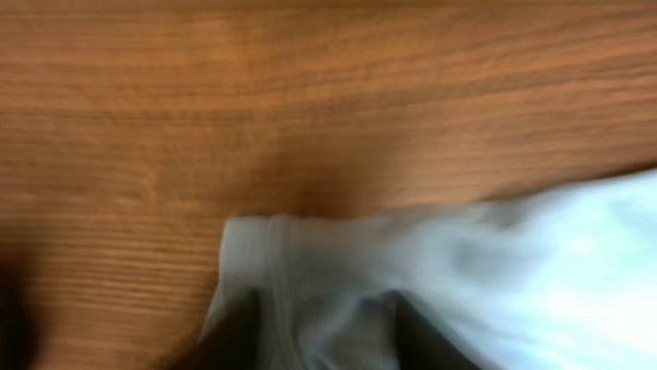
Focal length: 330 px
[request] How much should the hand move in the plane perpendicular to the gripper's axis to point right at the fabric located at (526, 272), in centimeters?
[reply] 6 cm to the right, 0 cm up.
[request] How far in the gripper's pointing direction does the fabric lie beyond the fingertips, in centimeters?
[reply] 1 cm.
